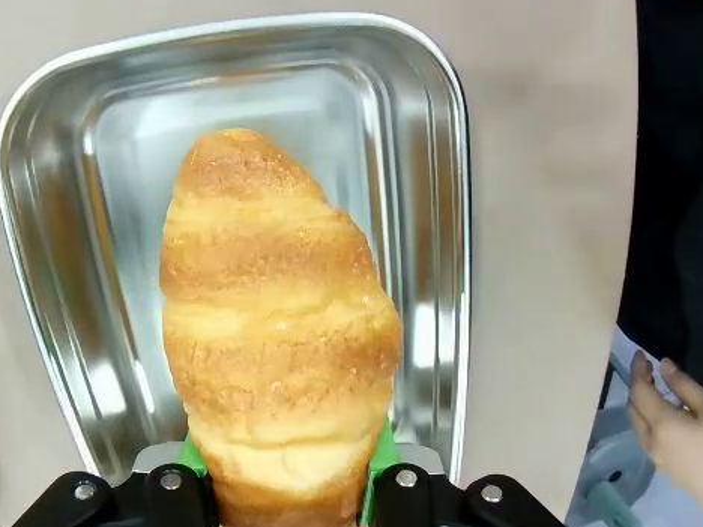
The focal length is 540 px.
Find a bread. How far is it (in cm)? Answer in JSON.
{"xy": [281, 323], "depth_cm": 10.1}
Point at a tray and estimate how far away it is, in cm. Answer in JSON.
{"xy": [355, 92], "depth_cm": 17.7}
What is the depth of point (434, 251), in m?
0.167
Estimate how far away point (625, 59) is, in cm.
18.8
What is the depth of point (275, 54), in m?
0.169
